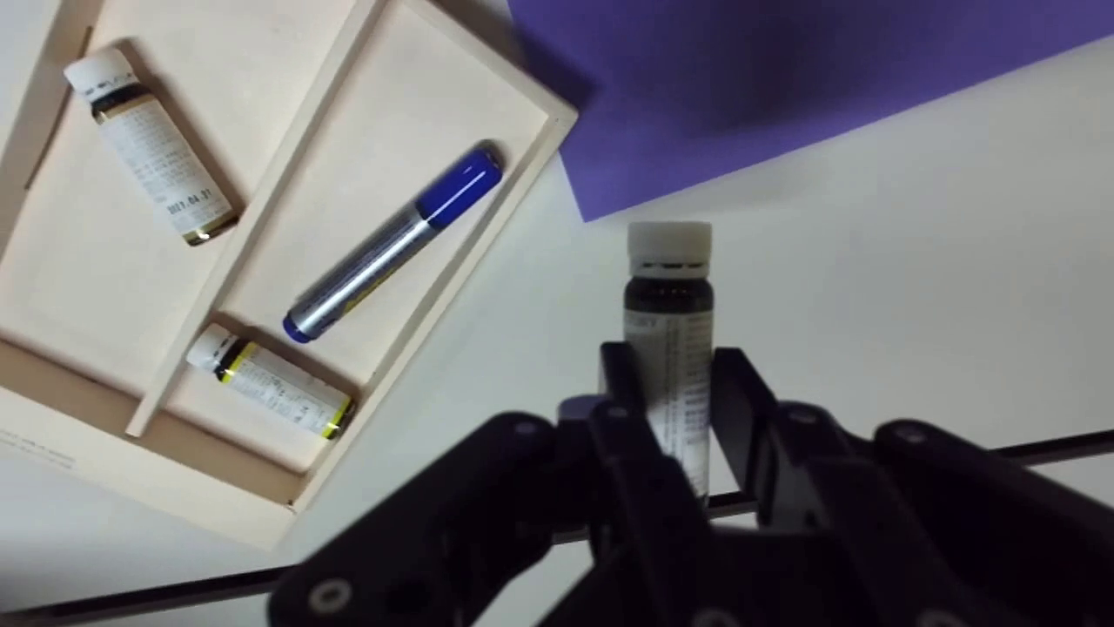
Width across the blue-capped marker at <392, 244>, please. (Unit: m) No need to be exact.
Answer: 0.02
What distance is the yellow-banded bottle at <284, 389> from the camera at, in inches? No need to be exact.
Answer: 12
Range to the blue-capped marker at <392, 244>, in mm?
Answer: 285
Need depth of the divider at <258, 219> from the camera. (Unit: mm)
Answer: 276
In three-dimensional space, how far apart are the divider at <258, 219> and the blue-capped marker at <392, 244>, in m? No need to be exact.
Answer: 0.06
